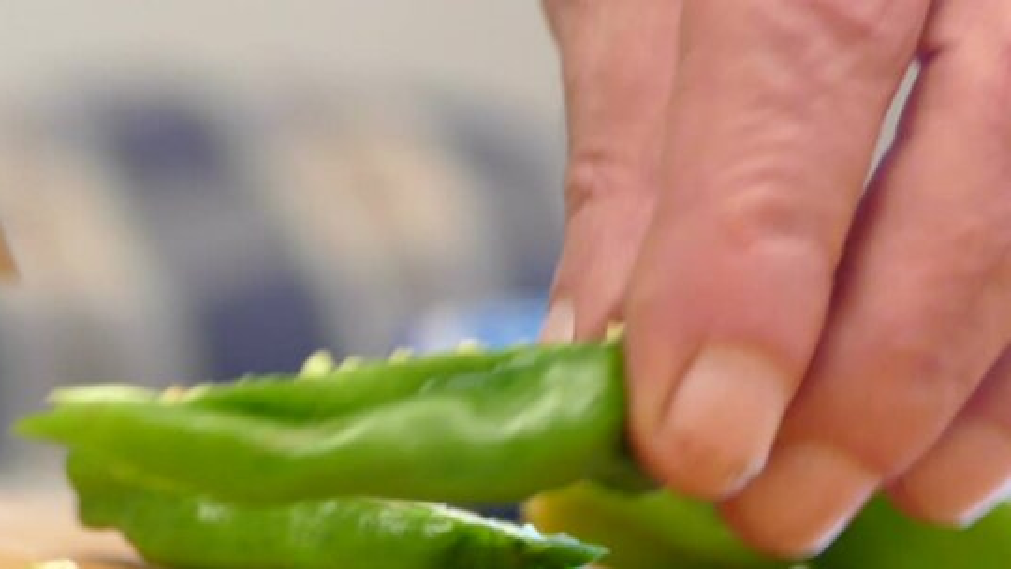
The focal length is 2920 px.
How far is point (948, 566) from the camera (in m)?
0.393
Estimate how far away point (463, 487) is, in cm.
29.8
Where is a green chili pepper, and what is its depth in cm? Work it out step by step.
Position in the image: (373, 427)
Endpoints: (25, 433), (620, 422)
Apparent size = √((620 - 25)² + (433 - 422)²) = 595 px
Physical size ≈ 6.2 cm
Depth = focal length · physical size / apparent size = 2920 · 6.2 / 595 = 30.4 cm
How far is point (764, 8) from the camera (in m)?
0.308
